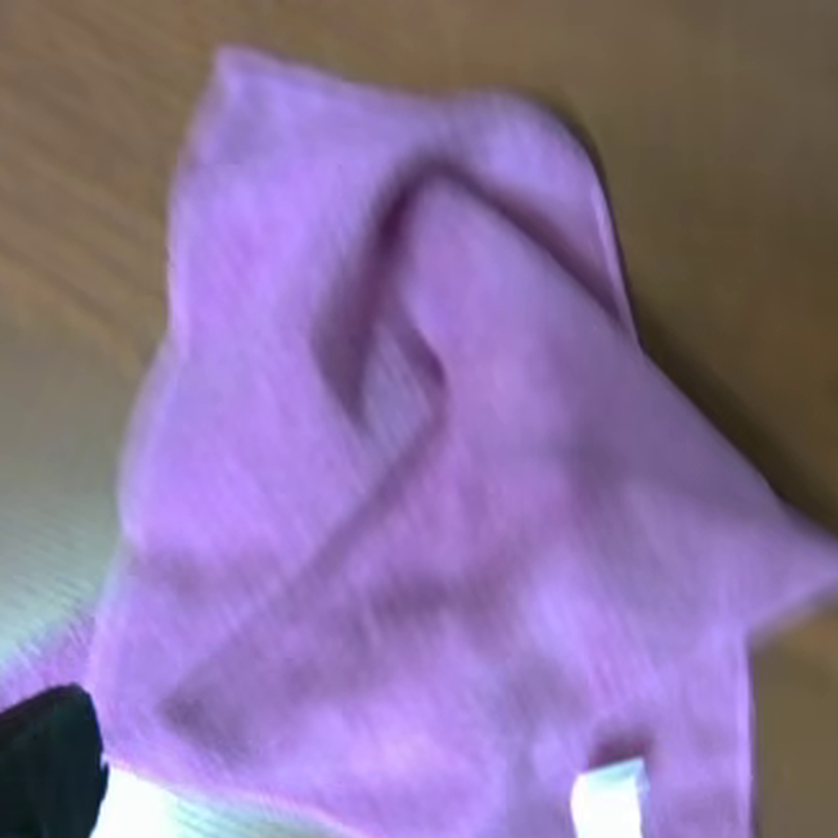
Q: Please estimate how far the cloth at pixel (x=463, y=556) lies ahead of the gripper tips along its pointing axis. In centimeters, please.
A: 15.4cm
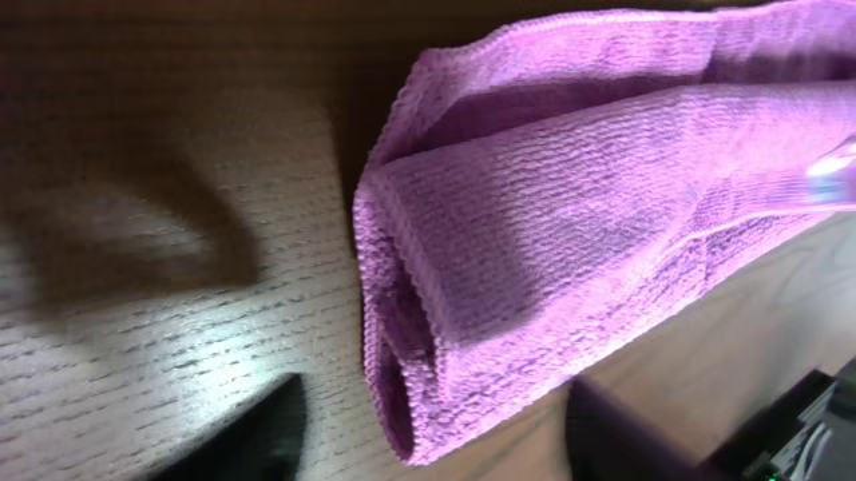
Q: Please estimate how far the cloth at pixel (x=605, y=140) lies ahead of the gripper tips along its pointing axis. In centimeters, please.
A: 4.7cm
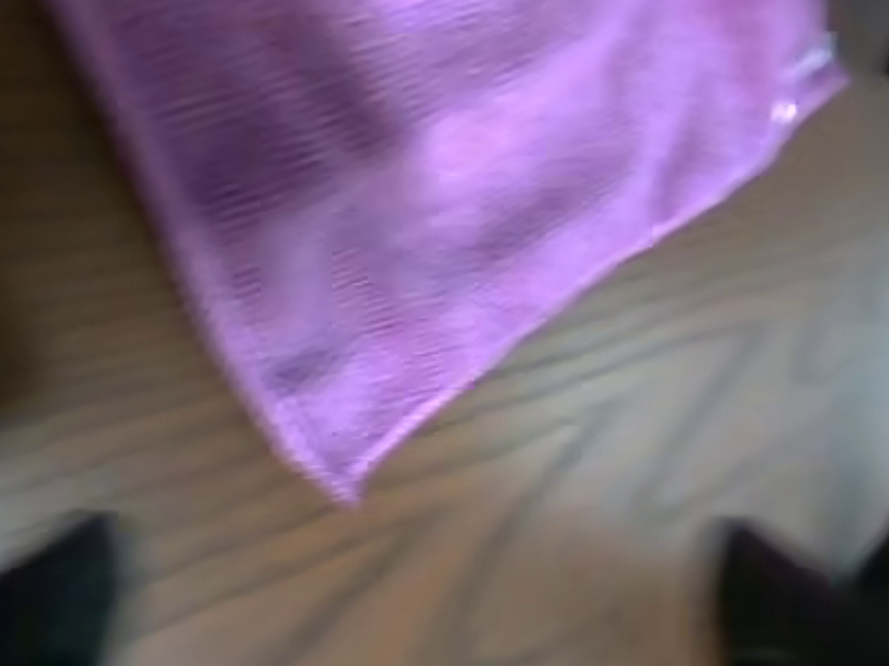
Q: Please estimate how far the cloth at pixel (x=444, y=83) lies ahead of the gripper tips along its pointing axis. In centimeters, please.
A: 9.2cm
